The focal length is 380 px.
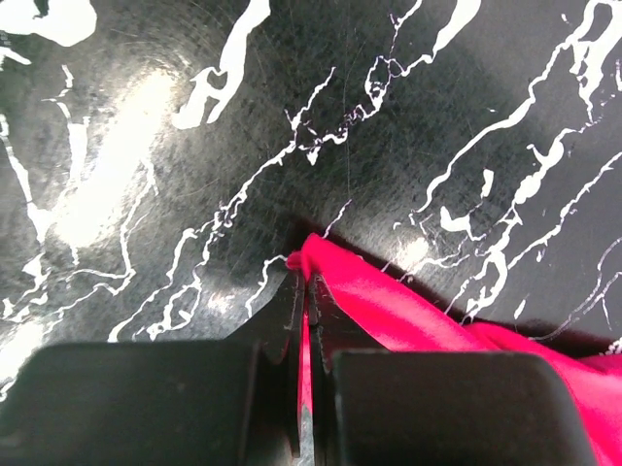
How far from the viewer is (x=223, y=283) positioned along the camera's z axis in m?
0.155

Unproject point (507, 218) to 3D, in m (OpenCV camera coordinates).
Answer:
(0.084, -0.008, 0.162)

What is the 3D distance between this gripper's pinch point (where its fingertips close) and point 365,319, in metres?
0.030

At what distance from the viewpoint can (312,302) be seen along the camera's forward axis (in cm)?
11.2

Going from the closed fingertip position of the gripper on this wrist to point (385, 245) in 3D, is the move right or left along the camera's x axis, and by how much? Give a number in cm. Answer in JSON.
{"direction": "right", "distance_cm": 3.2}

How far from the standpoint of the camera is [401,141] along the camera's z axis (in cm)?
14.4

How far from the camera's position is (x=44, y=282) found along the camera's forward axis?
144 mm

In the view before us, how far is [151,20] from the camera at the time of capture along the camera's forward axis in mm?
119

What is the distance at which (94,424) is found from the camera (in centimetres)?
3.0

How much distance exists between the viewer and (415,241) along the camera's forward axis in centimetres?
16.0

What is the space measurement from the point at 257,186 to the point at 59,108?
0.070 meters

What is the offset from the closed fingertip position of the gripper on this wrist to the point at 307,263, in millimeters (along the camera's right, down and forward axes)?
(0, -9, 1)

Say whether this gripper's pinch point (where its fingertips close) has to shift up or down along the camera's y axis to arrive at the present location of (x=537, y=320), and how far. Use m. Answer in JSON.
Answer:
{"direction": "down", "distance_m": 0.022}

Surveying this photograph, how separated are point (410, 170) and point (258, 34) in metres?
0.074

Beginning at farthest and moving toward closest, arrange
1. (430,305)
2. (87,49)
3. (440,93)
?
(430,305) → (440,93) → (87,49)

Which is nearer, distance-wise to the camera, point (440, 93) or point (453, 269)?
point (440, 93)

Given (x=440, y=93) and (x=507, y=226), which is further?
(x=507, y=226)

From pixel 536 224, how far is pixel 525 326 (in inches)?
2.13

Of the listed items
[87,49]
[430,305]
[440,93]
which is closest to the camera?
[87,49]

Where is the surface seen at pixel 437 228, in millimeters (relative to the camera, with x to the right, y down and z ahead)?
(53, -3, 159)

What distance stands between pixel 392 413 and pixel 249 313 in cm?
13.6

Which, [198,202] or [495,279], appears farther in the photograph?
[495,279]

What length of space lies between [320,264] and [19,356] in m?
0.129

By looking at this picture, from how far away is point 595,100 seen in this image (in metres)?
0.149

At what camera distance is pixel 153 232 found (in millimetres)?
143

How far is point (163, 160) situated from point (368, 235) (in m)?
0.083

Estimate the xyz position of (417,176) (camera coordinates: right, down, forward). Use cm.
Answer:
(4.1, -2.4, 15.0)
